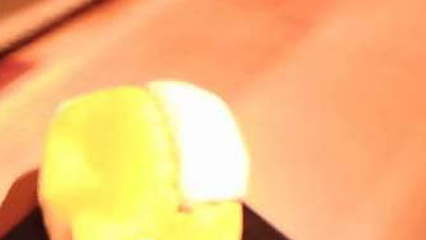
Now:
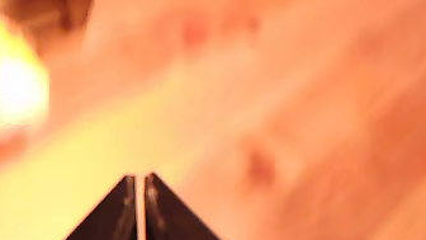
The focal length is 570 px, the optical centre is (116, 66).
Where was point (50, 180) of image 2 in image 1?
out of view
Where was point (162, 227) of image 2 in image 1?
on the gripper
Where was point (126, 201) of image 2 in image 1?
on the gripper
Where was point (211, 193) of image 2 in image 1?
out of view
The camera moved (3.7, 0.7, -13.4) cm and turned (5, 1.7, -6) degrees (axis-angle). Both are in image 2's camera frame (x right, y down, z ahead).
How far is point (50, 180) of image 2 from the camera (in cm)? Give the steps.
In image 1: out of view, so can't triangulate
Depth: about 27.5 cm
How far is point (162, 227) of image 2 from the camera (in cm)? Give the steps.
In image 1: it moves with the camera, so can't triangulate
Depth: about 10.0 cm
